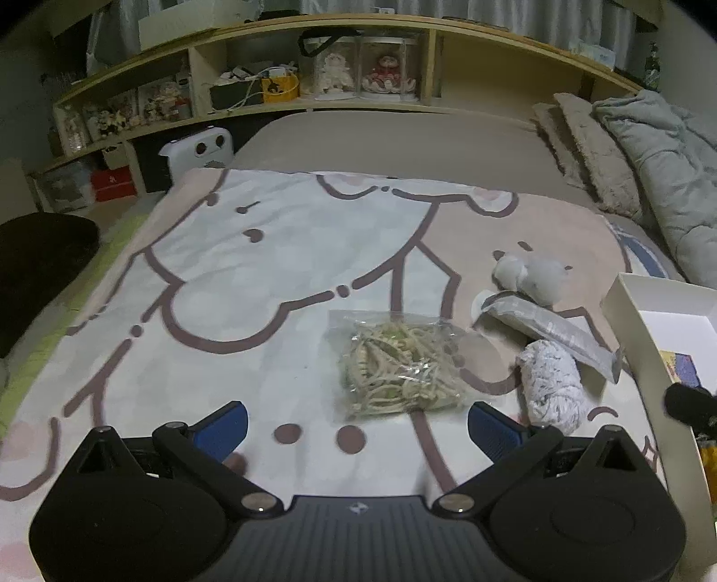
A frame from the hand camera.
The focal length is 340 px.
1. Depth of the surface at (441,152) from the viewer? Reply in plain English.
It's about 61.0 centimetres away.
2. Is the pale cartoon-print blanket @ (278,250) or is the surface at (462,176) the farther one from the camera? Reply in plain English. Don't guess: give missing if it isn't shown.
The surface at (462,176) is the more distant one.
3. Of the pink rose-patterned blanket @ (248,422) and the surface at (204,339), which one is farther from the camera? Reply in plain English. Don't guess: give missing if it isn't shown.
missing
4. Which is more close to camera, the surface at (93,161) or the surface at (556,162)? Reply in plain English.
The surface at (556,162), it seems.
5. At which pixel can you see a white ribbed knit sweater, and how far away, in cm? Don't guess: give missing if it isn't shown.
missing
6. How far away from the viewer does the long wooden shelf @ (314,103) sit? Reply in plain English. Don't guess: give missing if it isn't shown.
I'd say 82.6 centimetres.
